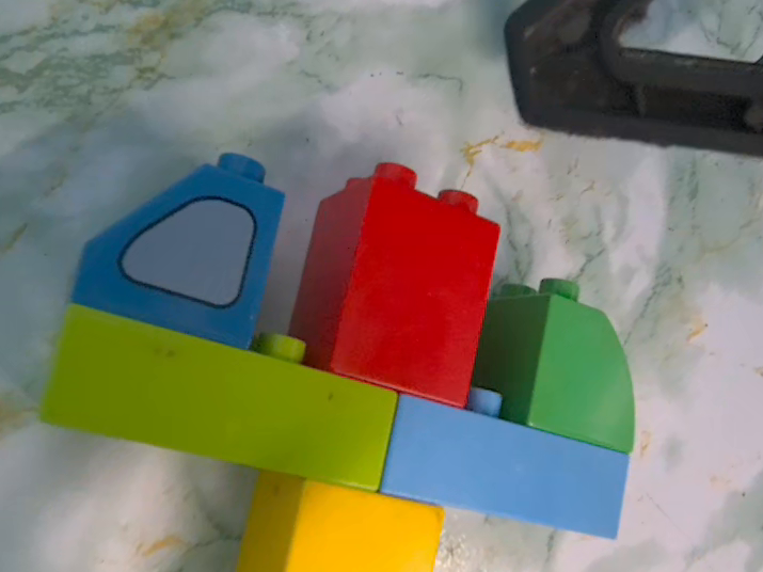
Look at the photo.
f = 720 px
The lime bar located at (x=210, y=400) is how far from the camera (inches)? 5.2 inches
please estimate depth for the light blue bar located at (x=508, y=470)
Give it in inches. 6.2 inches
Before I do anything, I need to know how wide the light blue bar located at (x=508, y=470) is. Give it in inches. 0.8 inches
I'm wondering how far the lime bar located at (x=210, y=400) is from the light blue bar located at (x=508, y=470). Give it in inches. 2.7 inches
